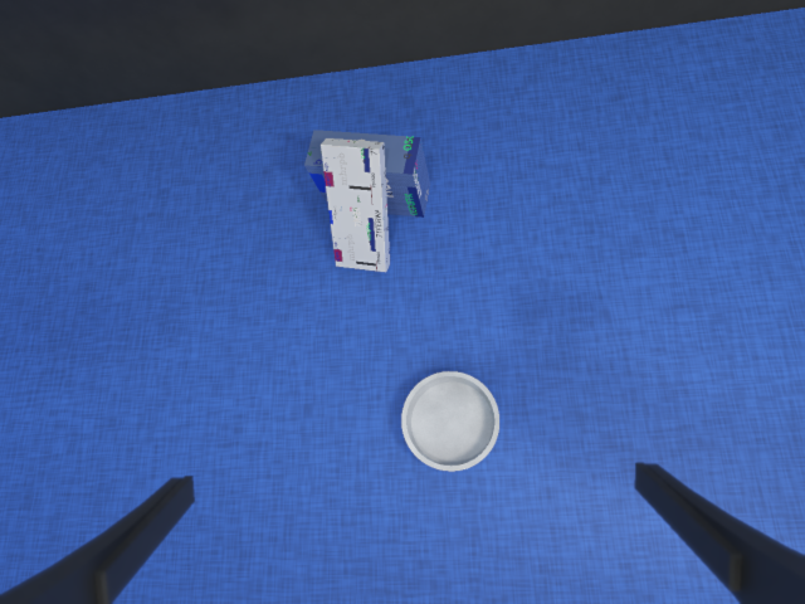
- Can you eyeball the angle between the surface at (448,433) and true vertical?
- 90°
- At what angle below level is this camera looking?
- 69°
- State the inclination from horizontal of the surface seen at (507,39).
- 90°
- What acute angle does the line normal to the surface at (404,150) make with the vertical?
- 0°
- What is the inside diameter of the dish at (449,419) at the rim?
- 3 inches
